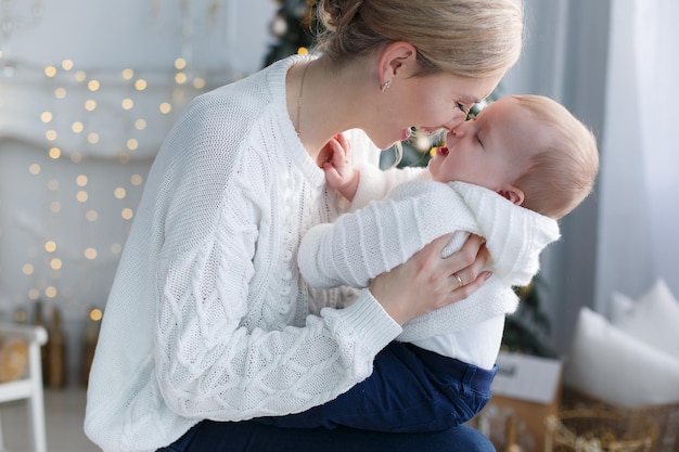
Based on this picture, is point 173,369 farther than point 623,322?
No

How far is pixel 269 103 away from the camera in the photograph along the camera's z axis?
1502 mm

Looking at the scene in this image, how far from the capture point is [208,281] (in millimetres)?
1381

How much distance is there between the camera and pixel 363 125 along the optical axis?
156 cm

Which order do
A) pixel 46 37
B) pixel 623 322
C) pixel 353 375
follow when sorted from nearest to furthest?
pixel 353 375
pixel 623 322
pixel 46 37

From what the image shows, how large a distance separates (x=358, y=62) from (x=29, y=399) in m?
2.02

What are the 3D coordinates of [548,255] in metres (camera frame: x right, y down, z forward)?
(0.91, 0.13, 4.02)

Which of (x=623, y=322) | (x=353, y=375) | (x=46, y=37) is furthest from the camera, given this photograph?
(x=46, y=37)

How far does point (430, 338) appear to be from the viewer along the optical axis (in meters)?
1.48

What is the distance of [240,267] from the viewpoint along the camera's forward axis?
1.42 metres

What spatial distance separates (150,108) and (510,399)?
85.3 inches

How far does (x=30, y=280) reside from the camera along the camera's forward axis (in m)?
4.36

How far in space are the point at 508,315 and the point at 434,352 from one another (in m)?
2.33

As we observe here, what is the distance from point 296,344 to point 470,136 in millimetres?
469

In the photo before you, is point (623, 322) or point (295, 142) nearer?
point (295, 142)

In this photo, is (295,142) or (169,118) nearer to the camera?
(295,142)

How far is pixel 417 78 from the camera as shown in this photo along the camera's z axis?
147 cm

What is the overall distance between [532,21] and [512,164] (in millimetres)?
2517

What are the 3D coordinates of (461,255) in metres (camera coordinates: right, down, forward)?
(0.19, 0.05, 1.46)

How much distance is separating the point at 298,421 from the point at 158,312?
0.29 metres

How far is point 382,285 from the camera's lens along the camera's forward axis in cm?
143

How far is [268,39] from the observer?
4324 mm

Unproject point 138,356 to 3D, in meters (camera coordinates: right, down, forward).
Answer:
(-0.33, 0.21, 1.51)
